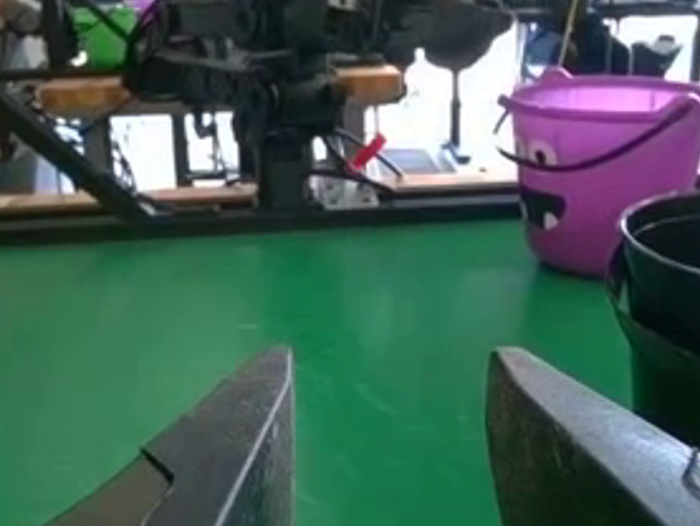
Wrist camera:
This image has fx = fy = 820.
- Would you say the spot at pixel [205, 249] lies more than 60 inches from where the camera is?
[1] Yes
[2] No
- [2] No
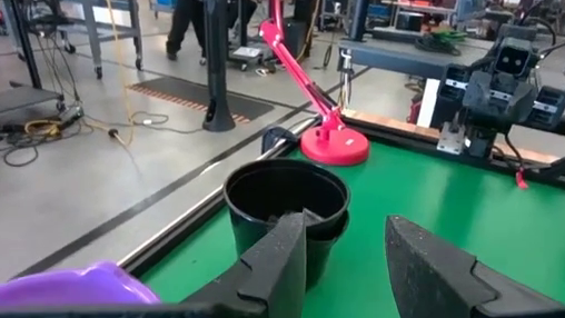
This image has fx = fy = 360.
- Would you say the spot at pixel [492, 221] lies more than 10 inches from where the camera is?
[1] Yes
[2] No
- [1] Yes
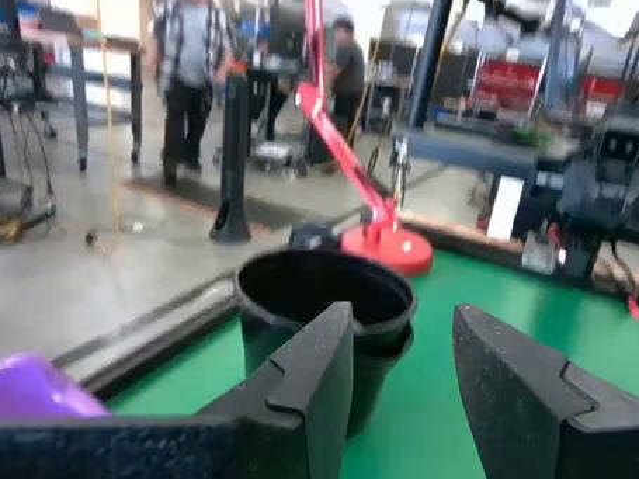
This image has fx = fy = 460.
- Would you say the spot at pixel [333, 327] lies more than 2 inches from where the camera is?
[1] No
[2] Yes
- [2] Yes
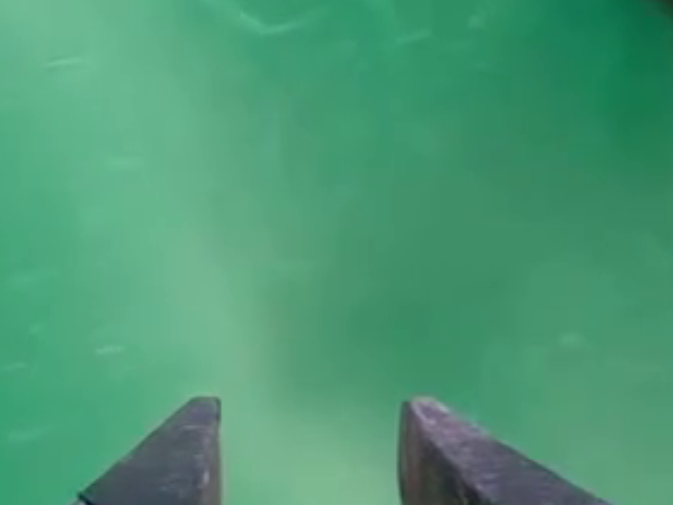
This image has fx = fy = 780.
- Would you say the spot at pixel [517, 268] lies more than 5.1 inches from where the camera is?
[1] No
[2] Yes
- [2] Yes
